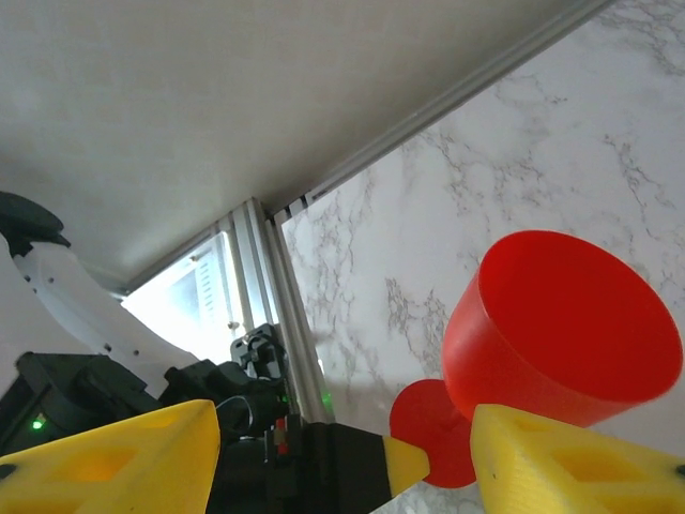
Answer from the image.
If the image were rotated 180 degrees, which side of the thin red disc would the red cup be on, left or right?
left

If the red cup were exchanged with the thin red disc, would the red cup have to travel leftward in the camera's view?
yes

